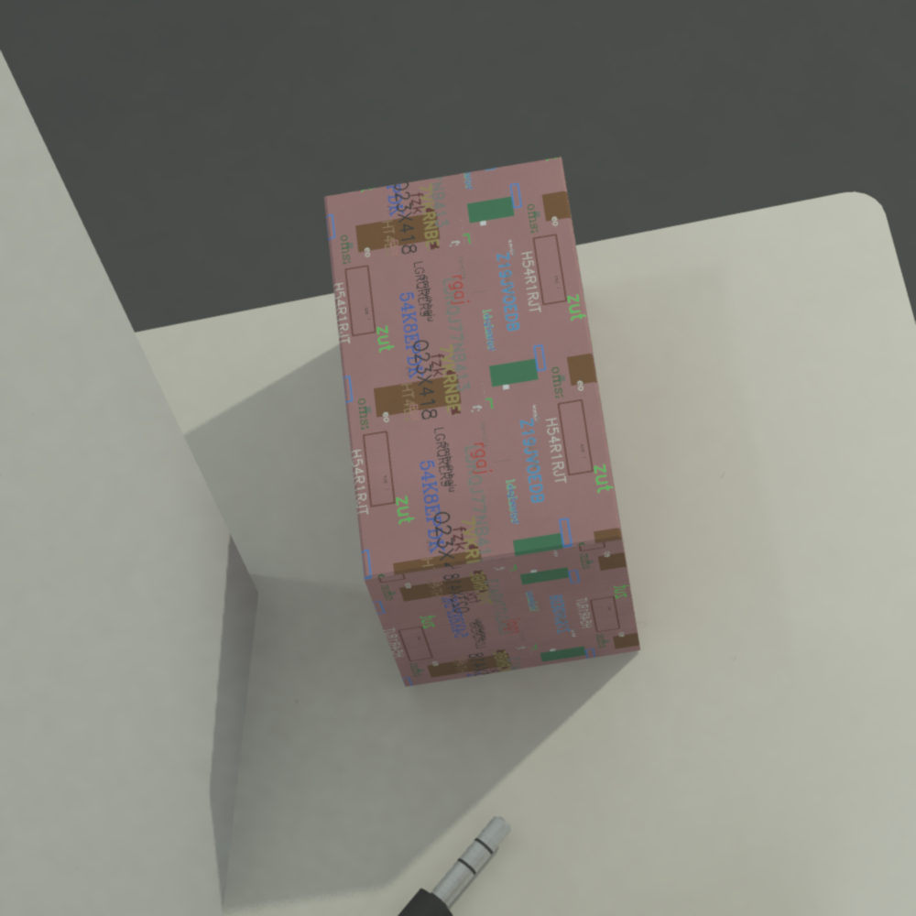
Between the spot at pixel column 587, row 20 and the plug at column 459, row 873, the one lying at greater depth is the spot at pixel column 587, row 20.
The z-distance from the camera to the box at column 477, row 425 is 70.9 centimeters.
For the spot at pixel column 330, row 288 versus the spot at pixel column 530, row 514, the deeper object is the spot at pixel column 330, row 288.
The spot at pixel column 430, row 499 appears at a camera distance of 70.0 centimeters.
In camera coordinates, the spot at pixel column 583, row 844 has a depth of 73.1 centimeters.
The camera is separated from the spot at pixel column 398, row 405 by 71.5 centimeters.
